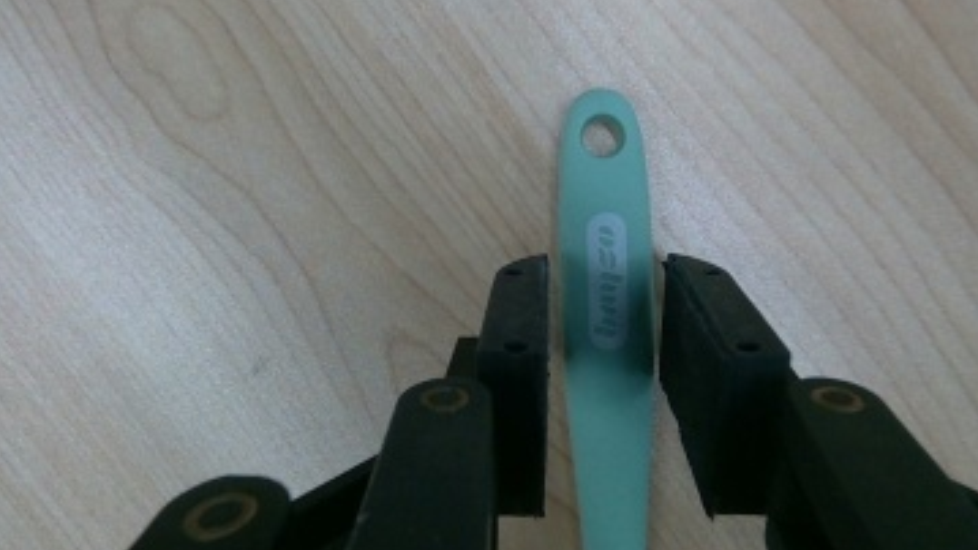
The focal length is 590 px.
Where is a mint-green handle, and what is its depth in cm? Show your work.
Pixel: (603, 200)
Edges: (565, 341), (652, 341)
Size in the image = 652 - 565 = 87 px
Physical size ~ 1.4 cm
Distance from the camera = focal length * physical size / size in the image = 590 * 1.4 / 87 = 9.5 cm
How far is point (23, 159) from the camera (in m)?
0.112
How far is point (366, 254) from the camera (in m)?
0.114
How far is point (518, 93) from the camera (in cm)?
11.1
